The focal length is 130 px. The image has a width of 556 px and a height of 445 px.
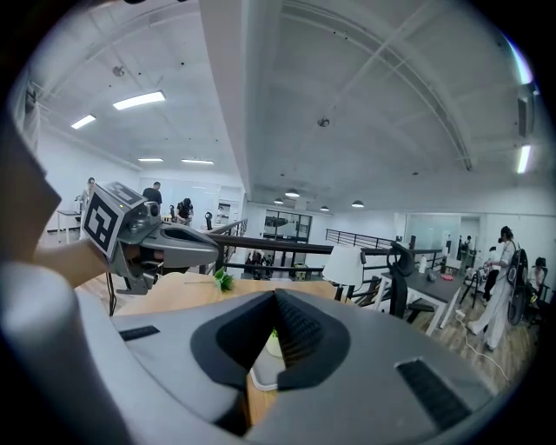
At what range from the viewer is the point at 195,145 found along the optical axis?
12.239 ft

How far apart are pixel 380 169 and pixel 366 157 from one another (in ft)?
2.74

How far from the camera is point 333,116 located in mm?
2054

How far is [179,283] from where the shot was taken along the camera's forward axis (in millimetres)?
631

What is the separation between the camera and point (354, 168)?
3.81 m

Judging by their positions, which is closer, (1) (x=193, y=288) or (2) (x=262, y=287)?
(1) (x=193, y=288)

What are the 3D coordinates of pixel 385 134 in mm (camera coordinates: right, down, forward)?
(2355, -1914, 2051)

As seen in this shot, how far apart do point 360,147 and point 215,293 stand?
400.5 centimetres

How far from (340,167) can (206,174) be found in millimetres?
4874

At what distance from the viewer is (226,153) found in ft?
13.38

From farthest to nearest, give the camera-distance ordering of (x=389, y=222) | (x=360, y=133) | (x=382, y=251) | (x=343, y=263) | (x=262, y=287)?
(x=389, y=222)
(x=360, y=133)
(x=382, y=251)
(x=262, y=287)
(x=343, y=263)

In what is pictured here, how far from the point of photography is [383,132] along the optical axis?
202.3cm

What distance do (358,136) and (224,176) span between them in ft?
14.68

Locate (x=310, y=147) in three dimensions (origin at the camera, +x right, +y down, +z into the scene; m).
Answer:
(0.907, -2.040, 3.243)

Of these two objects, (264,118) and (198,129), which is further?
(198,129)

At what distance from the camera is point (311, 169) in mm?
4405

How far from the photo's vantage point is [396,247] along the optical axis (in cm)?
59.9
